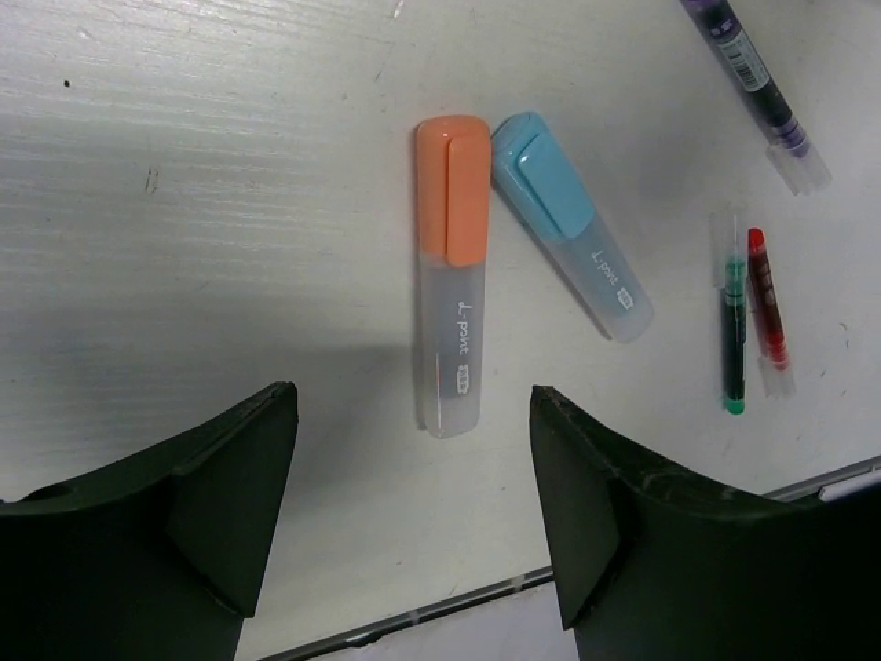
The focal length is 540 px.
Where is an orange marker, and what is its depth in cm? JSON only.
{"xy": [454, 148], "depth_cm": 16.0}
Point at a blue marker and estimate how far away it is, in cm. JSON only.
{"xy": [533, 172], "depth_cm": 17.6}
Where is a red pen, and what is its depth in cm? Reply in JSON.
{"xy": [775, 365], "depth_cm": 33.3}
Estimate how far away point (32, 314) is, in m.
0.141
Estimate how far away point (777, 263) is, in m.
0.292
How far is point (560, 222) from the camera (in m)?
0.189
